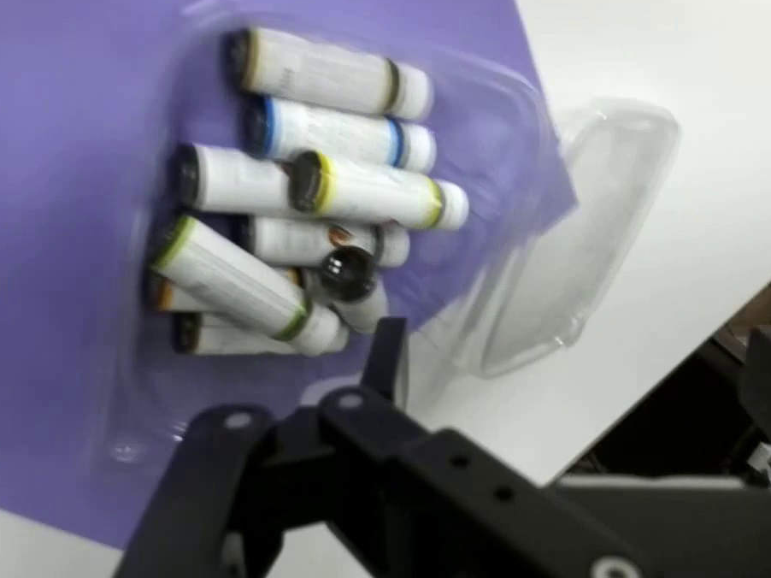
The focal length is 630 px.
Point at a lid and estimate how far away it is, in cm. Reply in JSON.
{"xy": [620, 136], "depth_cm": 37.7}
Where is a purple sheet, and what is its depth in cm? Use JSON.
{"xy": [43, 42], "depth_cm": 20.2}
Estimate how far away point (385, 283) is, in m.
0.335
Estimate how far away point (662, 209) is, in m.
0.444
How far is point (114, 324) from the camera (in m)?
0.270
